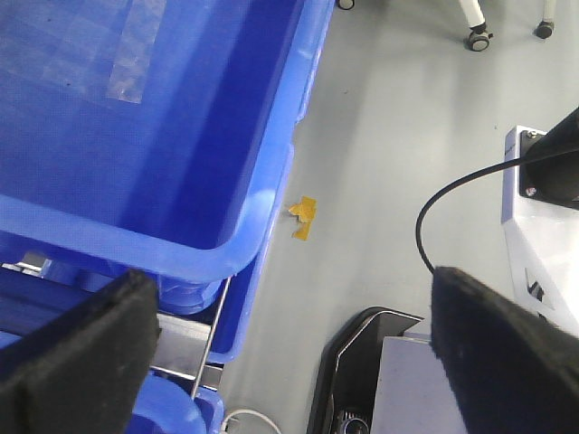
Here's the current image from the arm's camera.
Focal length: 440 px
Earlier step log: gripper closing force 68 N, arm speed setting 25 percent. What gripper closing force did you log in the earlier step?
The logged gripper closing force was 68 N.
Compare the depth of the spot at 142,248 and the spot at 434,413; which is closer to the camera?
The spot at 142,248
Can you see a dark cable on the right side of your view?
Yes, a dark cable curves down on the right side.
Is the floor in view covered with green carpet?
No, the floor is a smooth, plain grey.
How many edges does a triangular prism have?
A triangular prism has nine edges.
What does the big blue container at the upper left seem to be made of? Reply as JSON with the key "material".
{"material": "plastic"}
